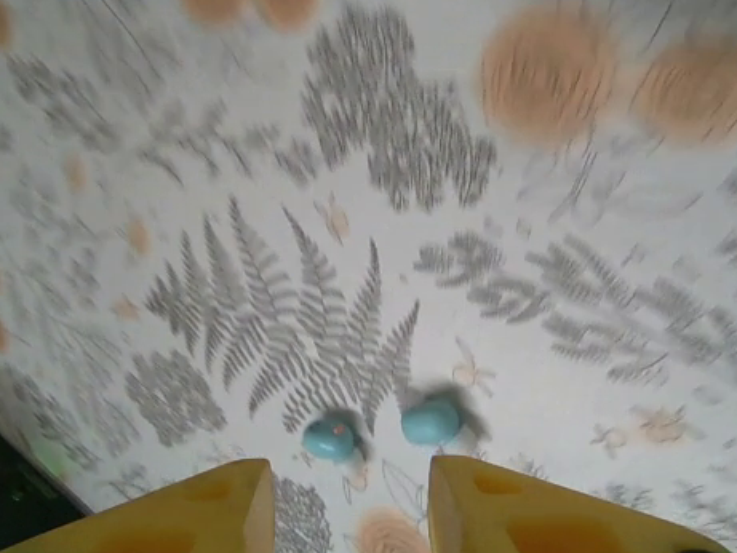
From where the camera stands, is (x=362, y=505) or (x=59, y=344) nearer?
(x=362, y=505)

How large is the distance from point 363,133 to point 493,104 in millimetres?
50

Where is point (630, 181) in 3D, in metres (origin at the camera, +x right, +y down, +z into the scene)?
(0.075, -0.028, 0.181)

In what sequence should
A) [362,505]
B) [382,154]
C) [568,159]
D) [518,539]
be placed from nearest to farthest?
[518,539] → [568,159] → [382,154] → [362,505]

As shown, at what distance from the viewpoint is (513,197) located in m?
0.201

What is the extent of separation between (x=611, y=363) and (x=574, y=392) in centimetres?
1.6

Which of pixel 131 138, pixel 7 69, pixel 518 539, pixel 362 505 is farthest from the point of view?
pixel 7 69

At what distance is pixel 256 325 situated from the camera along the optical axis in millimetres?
276

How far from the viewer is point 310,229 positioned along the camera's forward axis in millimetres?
248

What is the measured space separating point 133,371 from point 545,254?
0.236 m

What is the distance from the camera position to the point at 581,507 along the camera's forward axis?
75mm

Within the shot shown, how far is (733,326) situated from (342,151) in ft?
0.452

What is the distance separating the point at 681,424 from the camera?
0.616ft

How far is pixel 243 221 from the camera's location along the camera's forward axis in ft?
0.878

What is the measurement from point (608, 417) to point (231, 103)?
186mm

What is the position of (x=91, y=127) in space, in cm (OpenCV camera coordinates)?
(-14.3, -7.7, 31.3)

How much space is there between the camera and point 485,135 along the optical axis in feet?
0.661

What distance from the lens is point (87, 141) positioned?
318 millimetres

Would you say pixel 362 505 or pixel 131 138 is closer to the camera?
pixel 362 505

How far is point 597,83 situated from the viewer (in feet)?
0.590

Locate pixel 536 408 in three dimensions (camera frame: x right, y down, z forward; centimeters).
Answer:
(5.6, 4.4, 21.2)

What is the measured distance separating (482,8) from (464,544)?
0.168 m

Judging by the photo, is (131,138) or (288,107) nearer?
(288,107)
